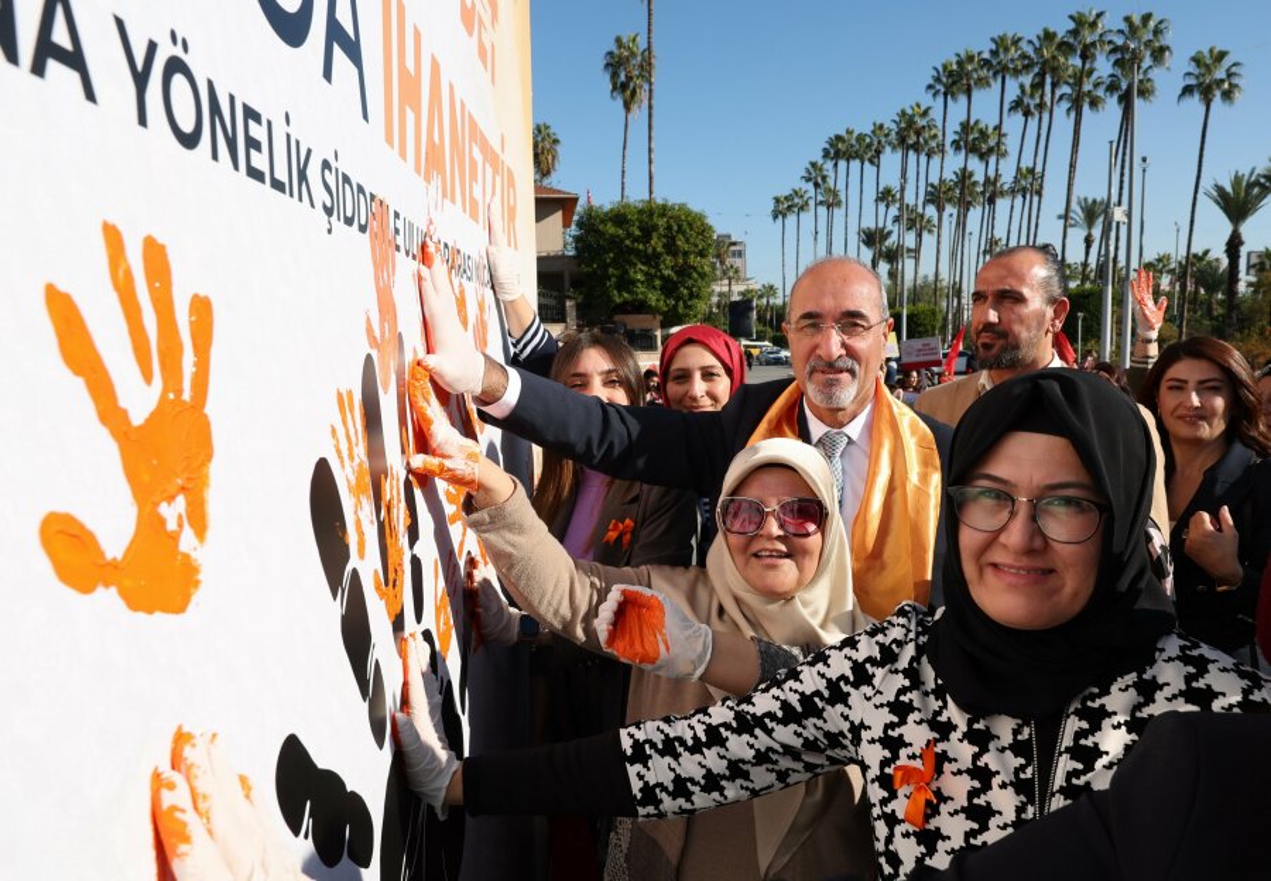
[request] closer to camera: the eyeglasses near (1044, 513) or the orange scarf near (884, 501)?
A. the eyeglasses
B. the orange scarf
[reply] A
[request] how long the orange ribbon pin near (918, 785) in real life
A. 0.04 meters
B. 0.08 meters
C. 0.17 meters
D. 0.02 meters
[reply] B
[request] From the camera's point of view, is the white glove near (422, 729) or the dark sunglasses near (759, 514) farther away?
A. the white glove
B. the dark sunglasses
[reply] B
